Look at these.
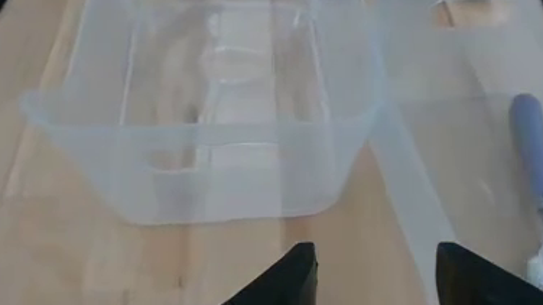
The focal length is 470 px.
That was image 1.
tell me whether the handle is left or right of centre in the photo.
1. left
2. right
2
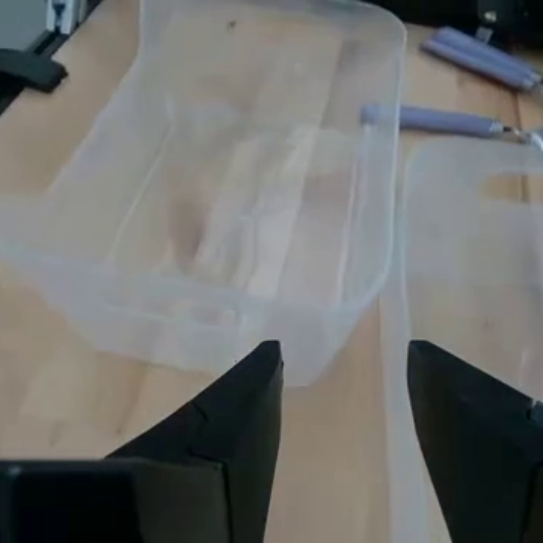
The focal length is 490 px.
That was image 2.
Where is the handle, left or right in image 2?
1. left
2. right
2
